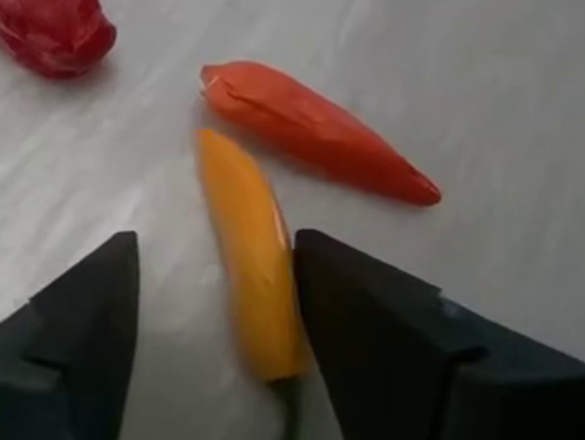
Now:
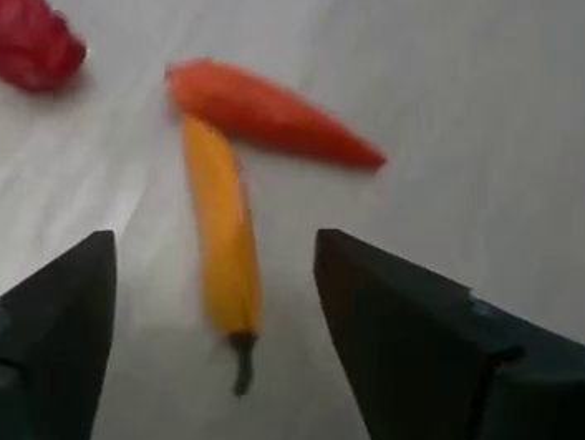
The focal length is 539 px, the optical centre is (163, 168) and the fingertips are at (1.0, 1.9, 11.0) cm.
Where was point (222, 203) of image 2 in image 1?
[254, 225]
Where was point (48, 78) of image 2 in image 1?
[70, 63]
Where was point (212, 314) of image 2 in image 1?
[244, 353]
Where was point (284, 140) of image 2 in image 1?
[326, 161]
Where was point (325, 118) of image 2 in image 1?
[376, 141]
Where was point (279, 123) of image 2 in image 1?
[323, 141]
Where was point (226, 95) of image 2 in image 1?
[267, 103]
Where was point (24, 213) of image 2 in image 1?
[26, 210]
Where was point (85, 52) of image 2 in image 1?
[115, 37]
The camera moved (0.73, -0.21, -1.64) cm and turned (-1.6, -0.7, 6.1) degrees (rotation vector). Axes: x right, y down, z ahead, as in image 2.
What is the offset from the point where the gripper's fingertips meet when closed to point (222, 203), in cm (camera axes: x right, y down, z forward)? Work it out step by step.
Match in image 1: (254, 225)
Lens distortion: small
With the camera's turn undone = (254, 225) rotated by (1.6, 0.7, -6.1) degrees = (265, 200)
Parallax in x = 265 - 222 = 43 px
Pixels from centre = 265 - 163 = 102 px
Depth = (focal length · move right - pixels from centre · move ahead) / parallax = (539 · 0.73 - 102 · (-1.64)) / 43 = (393.47 - (-167.28)) / 43 = 560.75 / 43 = 13.0 cm
Right of the camera = (x - centre x) · depth / focal length = (222 - 163) · 13.0 / 539 = 1.4 cm
Down from the camera = (y - centre y) · depth / focal length = (203 - 168) · 13.0 / 539 = 0.8 cm
From the fingertips = (right, down, depth) - fingertips = (1.4, 0.8, 13.0) - (1.0, 1.9, 11.0) = (0.4, -1.1, 2.0) cm
Would the fingertips close on that exact spot? no
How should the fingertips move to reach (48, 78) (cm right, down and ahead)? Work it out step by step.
Match in image 1: (70, 63)
Lens distortion: small
With the camera's turn undone = (70, 63) rotated by (1.6, 0.7, -6.1) degrees = (65, 58)
Parallax in y = 58 - 78 = -20 px
Pixels from centre = 58 - 168 = -110 px
Depth = (focal length · move down - pixels from centre · move ahead) / parallax = (539 · (-0.21) - (-110) · (-1.64)) / (-20) = (-113.19 - 180.4) / (-20) = -293.59 / (-20) = 14.7 cm
Right of the camera = (x - centre x) · depth / focal length = (48 - 163) · 14.7 / 539 = -3.1 cm
Down from the camera = (y - centre y) · depth / focal length = (78 - 168) · 14.7 / 539 = -2.5 cm
From the fingertips = (right, down, depth) - fingertips = (-3.1, -2.5, 14.7) - (1.0, 1.9, 11.0) = (-4.1, -4.4, 3.7) cm
Would the fingertips close on that exact spot? no
